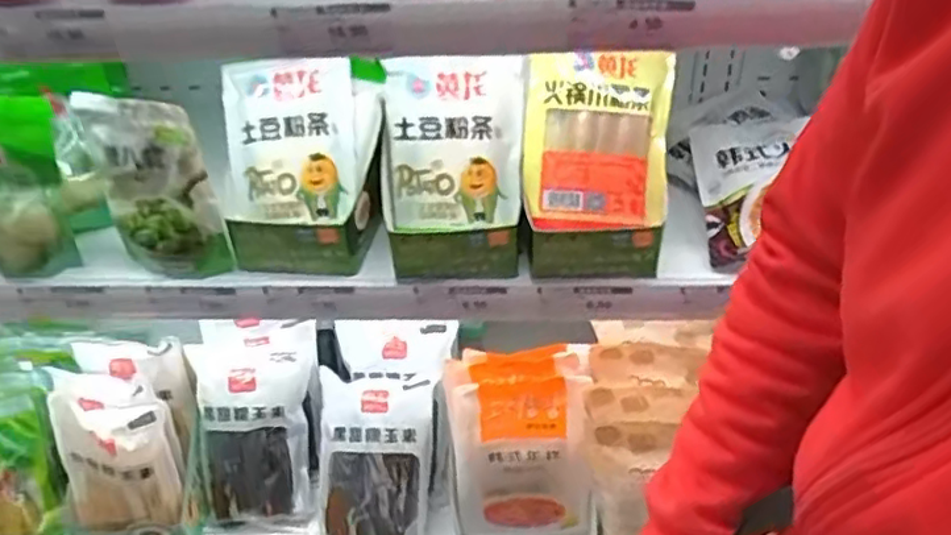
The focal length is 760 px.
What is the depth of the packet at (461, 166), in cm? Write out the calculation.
Edges: (452, 56), (452, 278)
True size ≈ 23.0 cm
Size in the image = 278 − 56 = 222 px
Depth = focal length × true size ÷ size in the image = 760 × 23.0 ÷ 222 = 78.7 cm
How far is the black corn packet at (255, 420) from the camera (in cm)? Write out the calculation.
Edges: (254, 319), (254, 519)
True size ≈ 26.1 cm
Size in the image = 519 − 319 = 200 px
Depth = focal length × true size ÷ size in the image = 760 × 26.1 ÷ 200 = 99.2 cm
